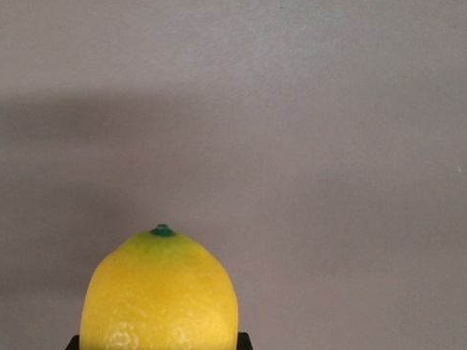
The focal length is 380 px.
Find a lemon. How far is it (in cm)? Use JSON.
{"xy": [159, 318], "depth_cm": 12.8}
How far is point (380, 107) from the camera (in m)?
0.255
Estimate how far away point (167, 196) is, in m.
0.271
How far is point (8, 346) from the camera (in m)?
0.311
